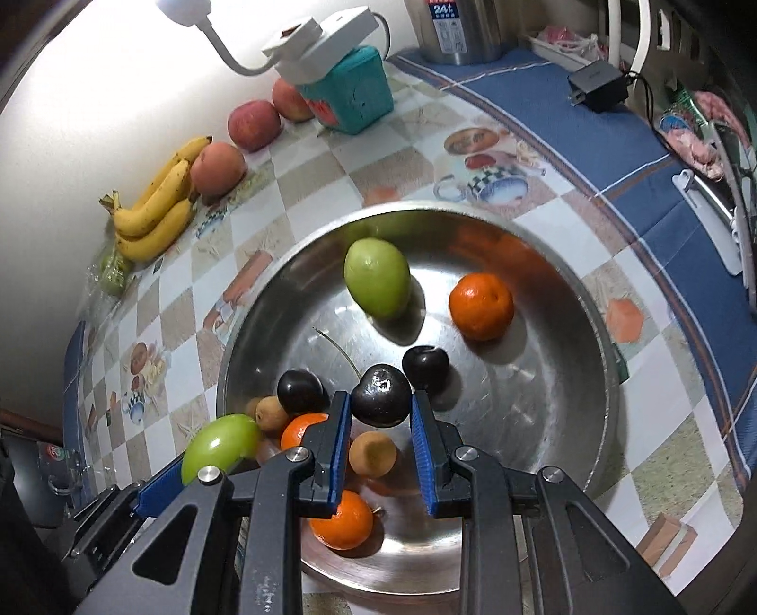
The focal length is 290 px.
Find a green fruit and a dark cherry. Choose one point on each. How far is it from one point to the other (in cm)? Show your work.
Green fruit: at (377, 272), depth: about 16.1 cm
Dark cherry: at (382, 396), depth: about 11.6 cm
Offset in the image plane: about 5.9 cm
Depth offset = 16.1 - 11.6 = 4.5 cm
Total distance = sqrt(offset in the image plane^2 + depth offset^2) = sqrt(5.9^2 + 4.5^2) = 7.4 cm
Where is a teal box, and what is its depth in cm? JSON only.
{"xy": [353, 94], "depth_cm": 22.1}
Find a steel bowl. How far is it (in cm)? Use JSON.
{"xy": [534, 396], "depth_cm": 14.3}
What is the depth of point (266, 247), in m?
0.245
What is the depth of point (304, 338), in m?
0.202
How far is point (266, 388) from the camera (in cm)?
19.2
